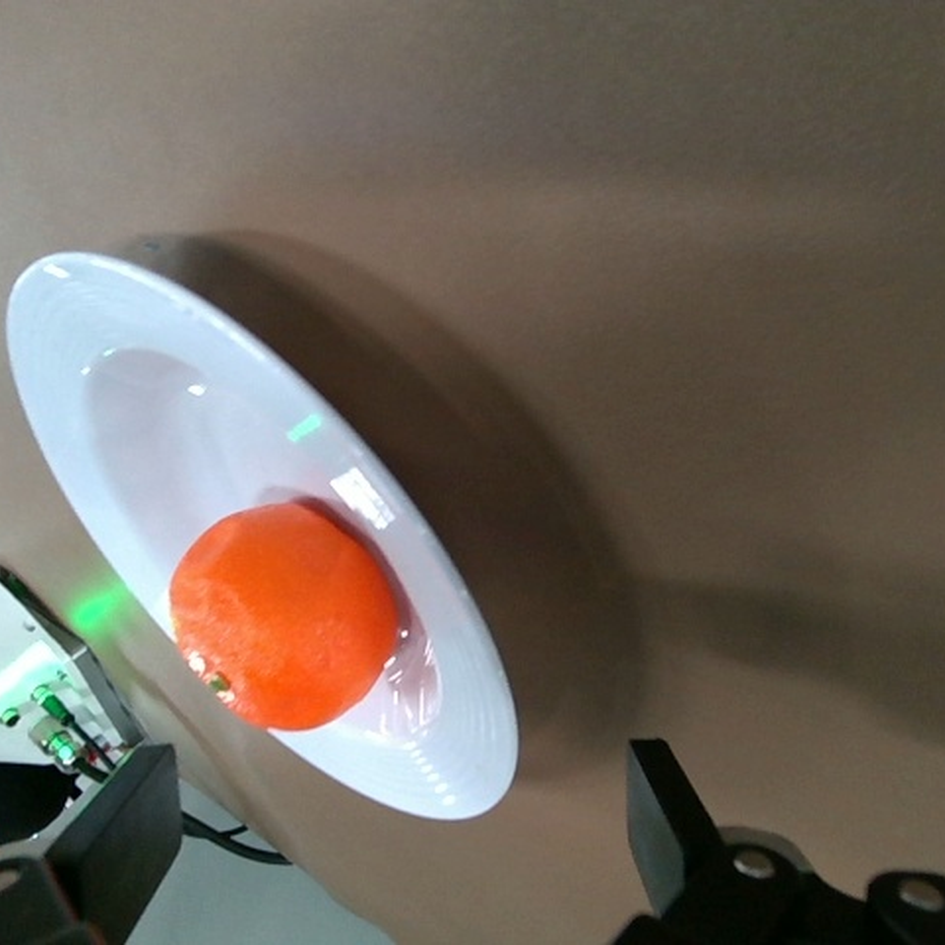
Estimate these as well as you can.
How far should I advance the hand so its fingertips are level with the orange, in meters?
0.058 m along the approach axis.
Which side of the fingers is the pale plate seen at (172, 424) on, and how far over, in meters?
Roughly 0.086 m left for the pale plate.
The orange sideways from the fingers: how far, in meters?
0.038 m left to line up with the orange.
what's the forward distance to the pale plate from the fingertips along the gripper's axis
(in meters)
0.107 m from the fingertips.
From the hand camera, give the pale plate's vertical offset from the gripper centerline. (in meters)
Go 0.066 m up.
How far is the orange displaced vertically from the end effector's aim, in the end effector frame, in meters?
Target offset 0.017 m up.
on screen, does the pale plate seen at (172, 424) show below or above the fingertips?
In the frame, the pale plate seen at (172, 424) is above the fingertips.
